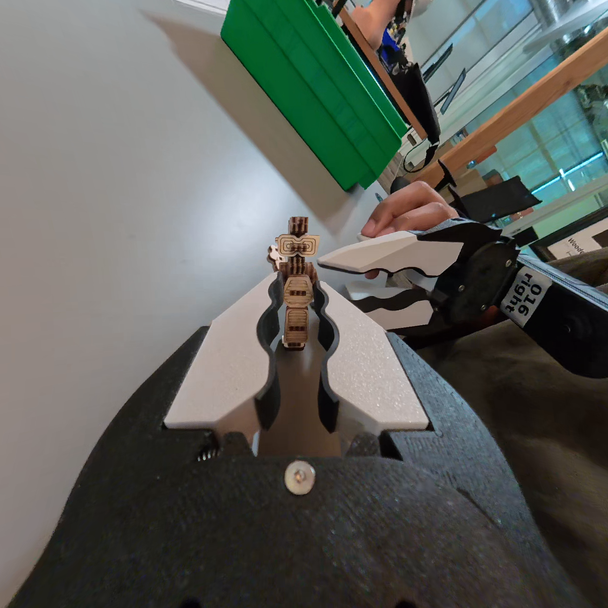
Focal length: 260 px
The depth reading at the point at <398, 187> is 1.8m.
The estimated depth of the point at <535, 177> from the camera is 4.5m.
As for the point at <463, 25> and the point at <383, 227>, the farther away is the point at <463, 25>.
